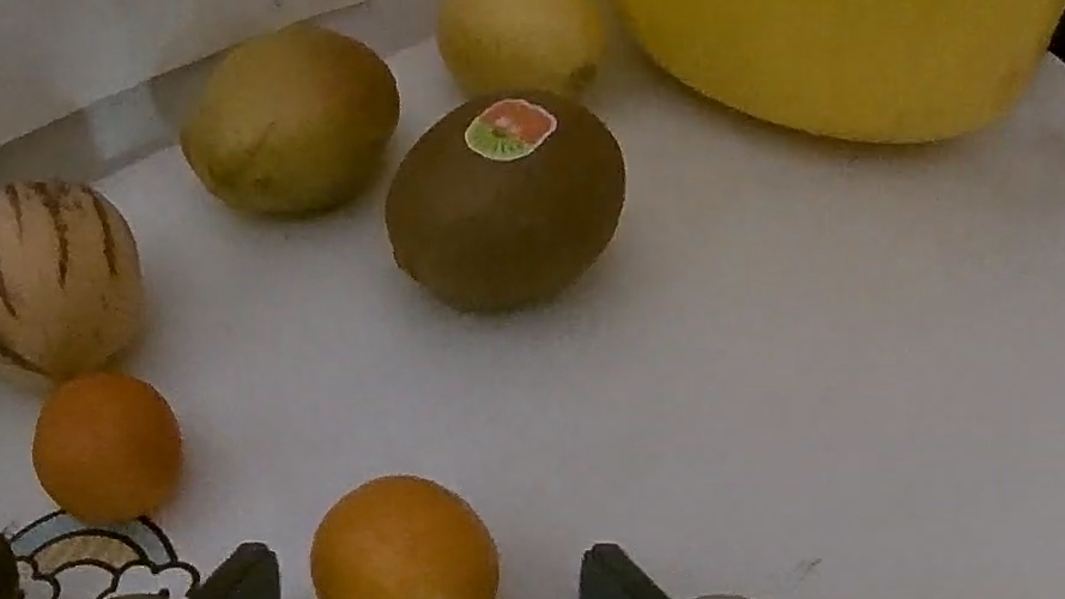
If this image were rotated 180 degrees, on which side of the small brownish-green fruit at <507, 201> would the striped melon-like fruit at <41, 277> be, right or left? right
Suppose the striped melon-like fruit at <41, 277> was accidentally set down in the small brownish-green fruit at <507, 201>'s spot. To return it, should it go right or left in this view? left
